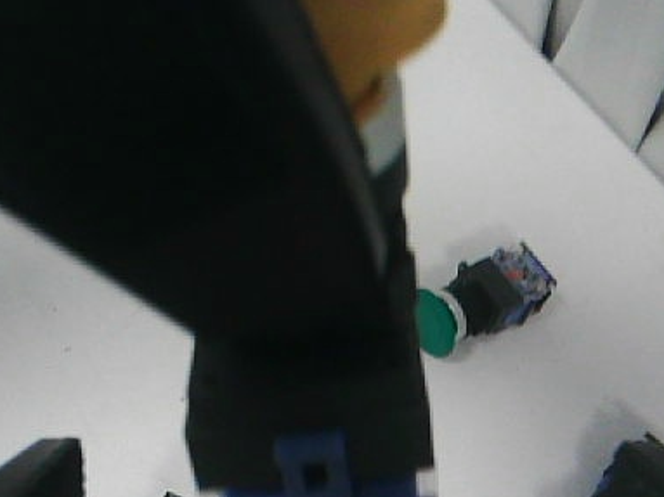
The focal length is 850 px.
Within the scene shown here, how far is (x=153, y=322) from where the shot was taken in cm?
45.2

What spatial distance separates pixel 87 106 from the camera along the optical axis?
64mm

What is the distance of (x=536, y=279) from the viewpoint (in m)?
0.46

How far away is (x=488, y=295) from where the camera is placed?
45.6 cm

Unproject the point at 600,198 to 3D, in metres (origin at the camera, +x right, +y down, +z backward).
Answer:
(0.170, -0.032, -0.540)

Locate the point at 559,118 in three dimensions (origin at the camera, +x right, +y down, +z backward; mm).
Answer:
(151, -86, -574)

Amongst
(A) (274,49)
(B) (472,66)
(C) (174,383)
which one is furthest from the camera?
(B) (472,66)

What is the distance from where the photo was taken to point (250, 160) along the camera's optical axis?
3.01 inches

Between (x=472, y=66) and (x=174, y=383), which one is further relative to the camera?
(x=472, y=66)

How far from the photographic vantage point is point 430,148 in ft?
1.78

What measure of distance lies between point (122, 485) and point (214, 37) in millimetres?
372

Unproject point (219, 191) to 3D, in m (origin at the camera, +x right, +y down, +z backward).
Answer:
(-0.010, -0.005, -0.078)

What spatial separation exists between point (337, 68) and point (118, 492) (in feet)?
1.14

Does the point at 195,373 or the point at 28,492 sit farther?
the point at 195,373

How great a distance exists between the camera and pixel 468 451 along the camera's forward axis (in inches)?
17.05

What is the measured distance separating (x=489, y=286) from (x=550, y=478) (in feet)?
0.34

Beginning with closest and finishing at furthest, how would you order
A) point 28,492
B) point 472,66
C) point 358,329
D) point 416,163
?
point 28,492
point 358,329
point 416,163
point 472,66

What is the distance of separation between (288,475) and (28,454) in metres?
0.04

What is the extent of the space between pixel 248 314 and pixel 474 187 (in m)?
0.43

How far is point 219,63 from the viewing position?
65mm

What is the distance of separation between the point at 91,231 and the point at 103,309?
393 millimetres

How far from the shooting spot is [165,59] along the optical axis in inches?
2.47

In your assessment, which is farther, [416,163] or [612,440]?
[416,163]
